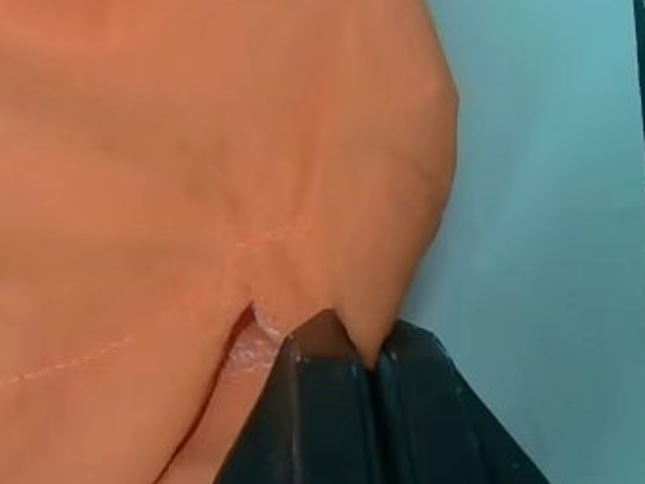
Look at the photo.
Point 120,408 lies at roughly 10.6 centimeters from the camera.
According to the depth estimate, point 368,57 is 9.5 centimeters from the camera.
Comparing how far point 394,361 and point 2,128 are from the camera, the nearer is point 394,361.
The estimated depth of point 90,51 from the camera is 11.6 centimeters.
